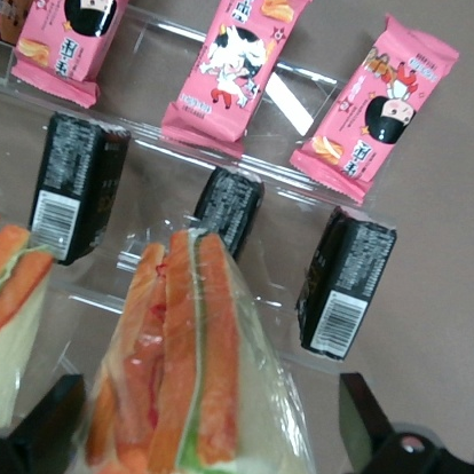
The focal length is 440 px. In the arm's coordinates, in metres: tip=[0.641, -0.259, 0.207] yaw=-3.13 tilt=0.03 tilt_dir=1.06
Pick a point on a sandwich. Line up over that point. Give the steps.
Sandwich: pixel (183, 377)
Where the gripper would land: (216, 378)
Gap right in the image: about -0.009 m
Gap up in the image: about 0.010 m
Image right, in the arm's axes = (cos(yaw), sin(yaw)) = (cos(-3.13), sin(-3.13)) = (-1.000, -0.012)
Image up, in the arm's axes = (-sin(yaw), cos(yaw)) = (0.012, -1.000)
Move = gap right * image right + gap up * image up = -0.009 * (-1.000, -0.012) + 0.010 * (0.012, -1.000) = (0.009, -0.010) m
Goal = tip + move = (0.641, -0.259) + (0.009, -0.010) = (0.650, -0.269) m
Length of the move = sqrt(0.009^2 + (-0.010)^2) = 0.013 m
Lined up to begin with (within 0.02 m)? 0.013 < 0.02, so yes
